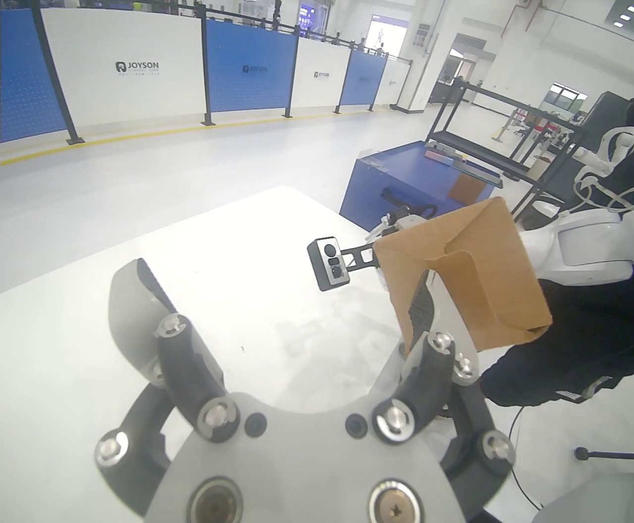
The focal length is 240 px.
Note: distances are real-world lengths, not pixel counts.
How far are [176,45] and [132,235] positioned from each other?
229.1 centimetres

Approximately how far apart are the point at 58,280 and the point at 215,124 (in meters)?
3.305

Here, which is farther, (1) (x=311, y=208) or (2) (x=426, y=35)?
(2) (x=426, y=35)

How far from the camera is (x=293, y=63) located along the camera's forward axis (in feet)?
10.925

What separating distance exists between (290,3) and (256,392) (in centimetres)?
566.9

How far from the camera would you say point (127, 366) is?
363 mm

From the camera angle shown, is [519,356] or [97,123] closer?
[519,356]

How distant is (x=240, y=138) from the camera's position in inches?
113.32

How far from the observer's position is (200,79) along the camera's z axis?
8.826 feet

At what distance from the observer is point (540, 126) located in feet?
12.154

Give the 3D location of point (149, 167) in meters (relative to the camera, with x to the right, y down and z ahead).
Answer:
(-1.426, -0.840, 2.068)

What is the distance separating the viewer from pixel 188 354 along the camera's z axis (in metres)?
0.070

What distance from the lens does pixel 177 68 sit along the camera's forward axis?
2.458 m

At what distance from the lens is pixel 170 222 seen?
1.622 meters

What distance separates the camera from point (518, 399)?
744mm

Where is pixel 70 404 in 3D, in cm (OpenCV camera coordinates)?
(-34.2, 20.6, 31.0)

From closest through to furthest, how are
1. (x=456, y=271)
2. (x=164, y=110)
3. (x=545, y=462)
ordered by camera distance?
(x=456, y=271), (x=545, y=462), (x=164, y=110)

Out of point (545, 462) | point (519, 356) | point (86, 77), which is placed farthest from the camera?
point (86, 77)

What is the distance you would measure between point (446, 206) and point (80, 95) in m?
3.226

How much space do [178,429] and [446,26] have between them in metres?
6.895

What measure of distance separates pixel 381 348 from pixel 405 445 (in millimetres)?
450

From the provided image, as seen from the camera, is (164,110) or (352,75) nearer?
(164,110)

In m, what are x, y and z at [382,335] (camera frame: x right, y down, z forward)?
(0.154, 0.154, 0.488)
